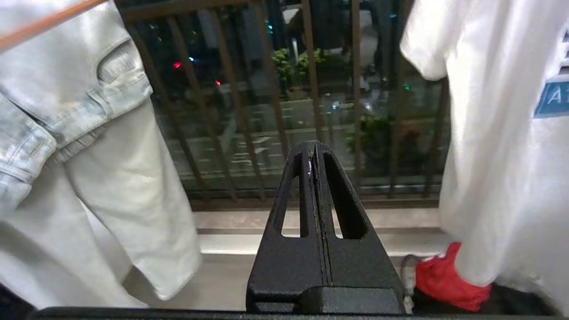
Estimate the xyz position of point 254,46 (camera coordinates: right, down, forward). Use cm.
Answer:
(-8.5, -33.8, 83.6)

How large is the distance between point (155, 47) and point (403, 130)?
2.688 ft

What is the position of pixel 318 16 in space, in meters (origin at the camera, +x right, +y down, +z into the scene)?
(0.090, -0.388, 0.764)

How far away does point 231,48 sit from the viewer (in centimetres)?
84.4

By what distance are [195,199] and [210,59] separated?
63.6cm

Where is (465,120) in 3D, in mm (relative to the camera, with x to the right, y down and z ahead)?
(302, -72, 479)

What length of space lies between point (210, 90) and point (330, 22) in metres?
0.428

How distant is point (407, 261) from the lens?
102.8cm

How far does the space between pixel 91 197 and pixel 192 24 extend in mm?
534

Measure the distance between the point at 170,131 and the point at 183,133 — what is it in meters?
0.050

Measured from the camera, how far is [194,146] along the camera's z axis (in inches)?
43.07

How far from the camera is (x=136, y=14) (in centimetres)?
80.1

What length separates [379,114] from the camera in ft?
3.031

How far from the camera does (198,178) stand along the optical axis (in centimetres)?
119.9

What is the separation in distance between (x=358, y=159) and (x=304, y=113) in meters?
0.263

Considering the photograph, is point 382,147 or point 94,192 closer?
point 94,192

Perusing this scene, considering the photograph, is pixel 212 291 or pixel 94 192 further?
pixel 212 291

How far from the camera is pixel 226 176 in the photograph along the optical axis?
1.172m

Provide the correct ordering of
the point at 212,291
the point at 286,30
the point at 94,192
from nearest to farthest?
the point at 94,192 < the point at 286,30 < the point at 212,291

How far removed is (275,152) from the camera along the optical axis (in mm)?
1069

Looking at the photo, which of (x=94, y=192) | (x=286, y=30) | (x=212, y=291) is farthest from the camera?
(x=212, y=291)

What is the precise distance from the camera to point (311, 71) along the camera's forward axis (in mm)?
863

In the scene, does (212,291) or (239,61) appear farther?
(212,291)
